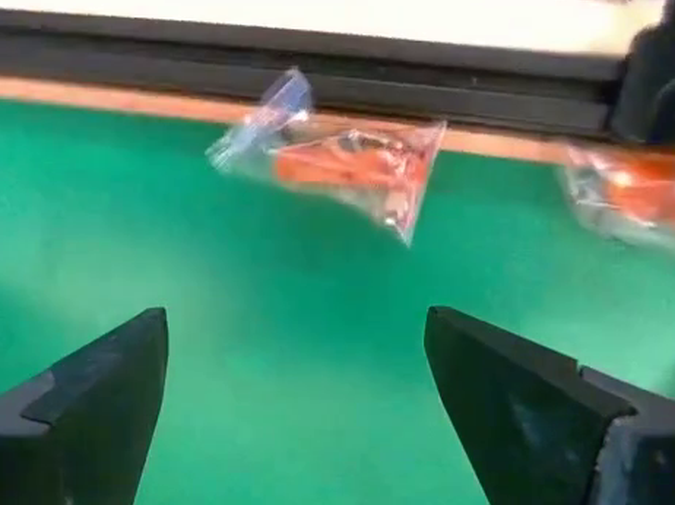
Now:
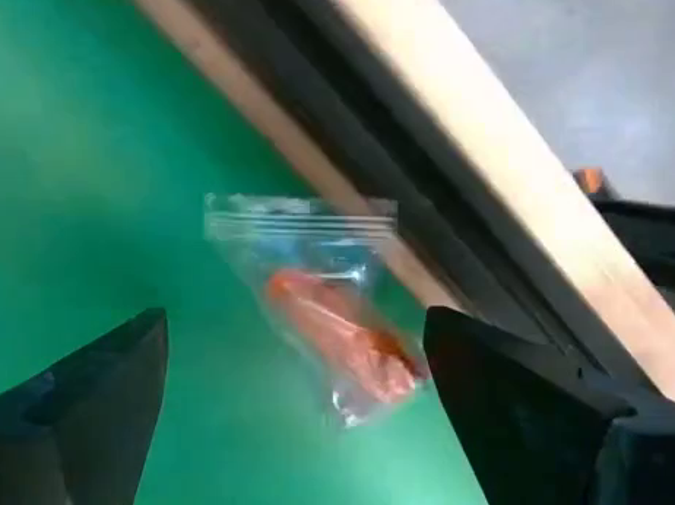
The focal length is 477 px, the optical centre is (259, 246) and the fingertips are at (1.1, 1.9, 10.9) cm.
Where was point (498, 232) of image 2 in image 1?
[376, 53]
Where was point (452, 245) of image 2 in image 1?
[344, 86]
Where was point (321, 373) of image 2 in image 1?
[365, 207]
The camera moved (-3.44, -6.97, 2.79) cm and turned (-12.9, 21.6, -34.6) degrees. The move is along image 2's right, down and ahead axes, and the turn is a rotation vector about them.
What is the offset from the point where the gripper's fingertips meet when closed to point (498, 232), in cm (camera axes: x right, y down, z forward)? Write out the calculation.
Same point in image 1: (376, 53)
Lens distortion: small
Corrected for the turn = (376, 53) rotated by (12.9, -21.6, 34.6) degrees = (331, -7)
Disparity in y = -7 - 232 = -239 px
Pixels from centre = -7 - 246 = -253 px
Depth = (focal length · move down - pixels from centre · move ahead) / disparity = (477 · (-6.97) - (-253) · 2.79) / (-239) = (-3324.69 - (-705.87)) / (-239) = -2618.82 / (-239) = 11.0 cm
Right of the camera = (x - centre x) · depth / focal length = (498 - 259) · 11.0 / 477 = 5.5 cm
Down from the camera = (y - centre y) · depth / focal length = (232 - 246) · 11.0 / 477 = -0.3 cm
Offset = (right, down, depth) - fingertips = (5.5, -0.3, 11.0) - (1.1, 1.9, 10.9) = (4.4, -2.2, 0.1) cm
Between the fingers? no
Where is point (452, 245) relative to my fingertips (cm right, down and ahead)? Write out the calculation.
Same point in image 1: (344, 86)
Lens distortion: small
Corrected for the turn = (344, 86) rotated by (12.9, -21.6, 34.6) degrees = (287, -1)
Disparity in y = -1 - 245 = -246 px
Pixels from centre = -1 - 246 = -247 px
Depth = (focal length · move down - pixels from centre · move ahead) / disparity = (477 · (-6.97) - (-247) · 2.79) / (-246) = (-3324.69 - (-689.13)) / (-246) = -2635.56 / (-246) = 10.7 cm
Right of the camera = (x - centre x) · depth / focal length = (452 - 259) · 10.7 / 477 = 4.3 cm
Down from the camera = (y - centre y) · depth / focal length = (245 - 246) · 10.7 / 477 = 0.0 cm
Offset = (right, down, depth) - fingertips = (4.3, 0.0, 10.7) - (1.1, 1.9, 10.9) = (3.2, -1.9, -0.2) cm
Between the fingers? no
